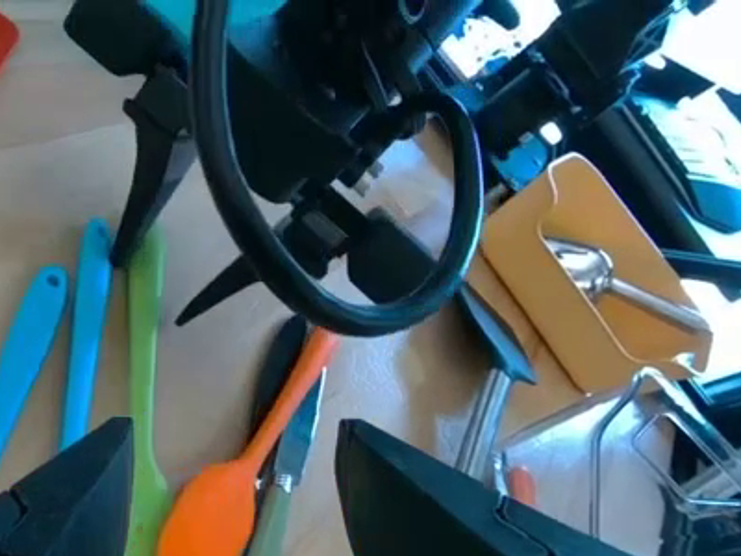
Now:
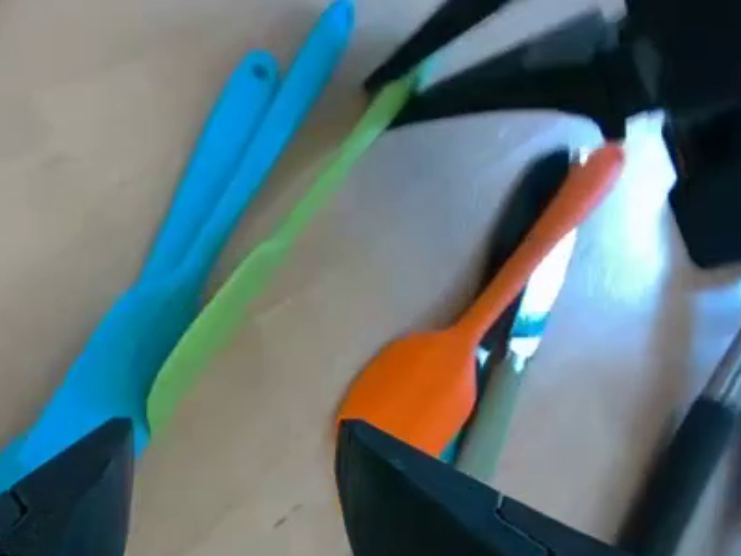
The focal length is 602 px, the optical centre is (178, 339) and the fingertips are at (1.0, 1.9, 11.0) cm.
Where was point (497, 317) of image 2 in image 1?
[267, 451]
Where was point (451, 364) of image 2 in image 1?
[238, 491]
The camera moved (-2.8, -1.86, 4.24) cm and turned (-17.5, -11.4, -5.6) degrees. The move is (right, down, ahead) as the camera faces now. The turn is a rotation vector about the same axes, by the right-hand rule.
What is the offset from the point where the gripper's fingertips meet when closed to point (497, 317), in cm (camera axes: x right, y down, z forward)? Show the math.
In image 1: (267, 451)
Lens distortion: small
Without the rotation = (267, 451) rotated by (17.5, 11.4, 5.6) degrees = (391, 281)
Parallax in x = 391 - 497 = -106 px
Pixels from centre = 391 - 178 = 213 px
Depth = (focal length * move right - pixels from centre * move ahead) / parallax = (602 * (-2.8) - 213 * 4.24) / (-106) = (-1685.6 - 903.12) / (-106) = -2588.72 / (-106) = 24.4 cm
Right of the camera ~ 13.1 cm
Down from the camera ~ -0.9 cm
Offset = (right, down, depth) - fingertips = (13.1, -0.9, 24.4) - (1.0, 1.9, 11.0) = (12.1, -2.8, 13.4) cm
Between the fingers? no
